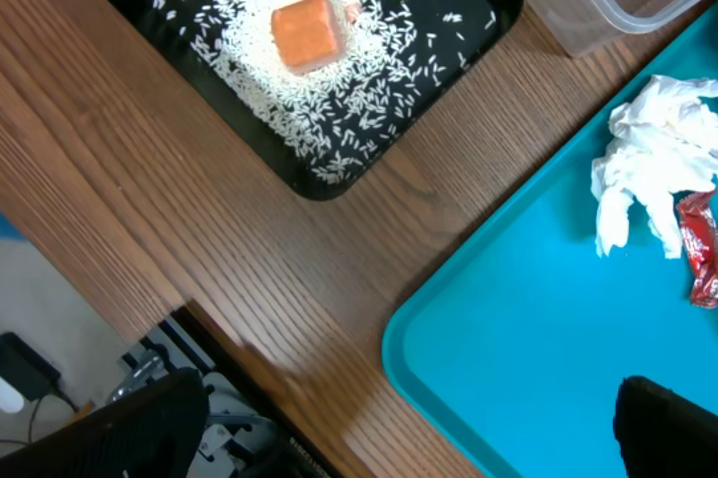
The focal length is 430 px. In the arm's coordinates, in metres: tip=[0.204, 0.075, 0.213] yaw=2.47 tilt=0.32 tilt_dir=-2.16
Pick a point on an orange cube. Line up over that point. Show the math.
Orange cube: pixel (306, 28)
Spot straight below the gripper: (419, 244)
Gap right in the picture ≈ -0.071 m
Gap up in the picture ≈ 0.140 m
Picture right, in the arm's axes = (cos(yaw), sin(yaw)) = (cos(2.47), sin(2.47)) = (-0.783, 0.622)
Picture up, in the arm's axes = (-sin(yaw), cos(yaw)) = (-0.622, -0.783)
Move = gap right × picture right + gap up × picture up = -0.071 × (-0.783, 0.622) + 0.140 × (-0.622, -0.783) = (-0.031, -0.154) m
Goal = tip + move = (0.204, 0.075) + (-0.031, -0.154) = (0.173, -0.079) m
Distance to move = √((-0.031)² + (-0.154)²) = 0.157 m
Lined up to begin with (within 0.02 m)? 0.157 ≥ 0.02, so no
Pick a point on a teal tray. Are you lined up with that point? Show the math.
Teal tray: pixel (536, 320)
Spot straight below the gripper: (419, 244)
Gap right in the picture ≈ 0.087 m
Gap up in the picture ≈ -0.055 m
Picture right, in the arm's axes = (cos(yaw), sin(yaw)) = (cos(2.47), sin(2.47)) = (-0.783, 0.622)
Picture up, in the arm's axes = (-sin(yaw), cos(yaw)) = (-0.622, -0.783)
Move = gap right × picture right + gap up × picture up = 0.087 × (-0.783, 0.622) + (-0.055) × (-0.622, -0.783) = (-0.034, 0.097) m
Goal = tip + move = (0.204, 0.075) + (-0.034, 0.097) = (0.170, 0.172) m
Distance to move = √((-0.034)² + 0.097²) = 0.103 m
Lined up (within 0.02 m)? 0.103 ≥ 0.02, so no
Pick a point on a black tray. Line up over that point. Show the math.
Black tray: pixel (161, 31)
Spot straight below the gripper: (419, 244)
Gap right in the picture ≈ -0.181 m
Gap up in the picture ≈ 0.149 m
Picture right, in the arm's axes = (cos(yaw), sin(yaw)) = (cos(2.47), sin(2.47)) = (-0.783, 0.622)
Picture up, in the arm's axes = (-sin(yaw), cos(yaw)) = (-0.622, -0.783)
Move = gap right × picture right + gap up × picture up = -0.181 × (-0.783, 0.622) + 0.149 × (-0.622, -0.783) = (0.049, -0.229) m
Goal = tip + move = (0.204, 0.075) + (0.049, -0.229) = (0.253, -0.154) m
Distance to move = √(0.049² + (-0.229)²) = 0.234 m
Lined up to begin with (within 0.02 m)? 0.234 ≥ 0.02, so no
